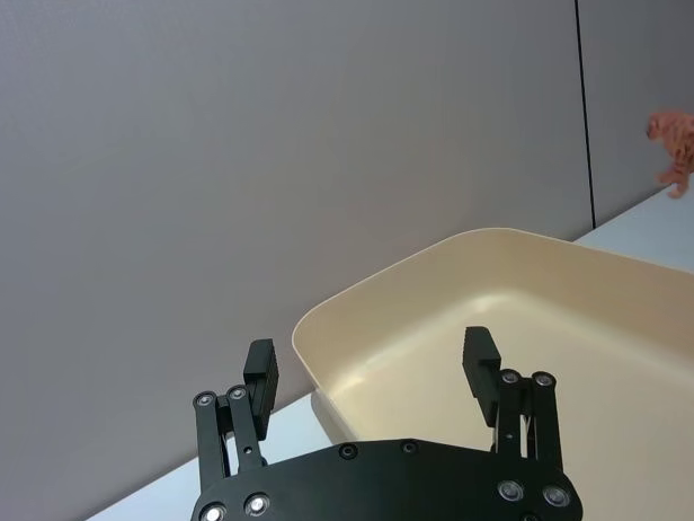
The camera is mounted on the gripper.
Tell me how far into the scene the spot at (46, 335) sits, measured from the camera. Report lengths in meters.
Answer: approx. 0.31 meters
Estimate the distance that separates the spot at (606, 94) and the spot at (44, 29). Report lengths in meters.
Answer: approx. 0.54 meters
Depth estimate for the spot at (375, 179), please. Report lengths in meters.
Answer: approx. 0.40 meters
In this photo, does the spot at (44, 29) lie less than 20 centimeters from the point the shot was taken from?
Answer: no
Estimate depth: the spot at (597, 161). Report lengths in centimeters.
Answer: approx. 53 centimeters
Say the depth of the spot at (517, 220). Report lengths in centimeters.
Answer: approx. 49 centimeters
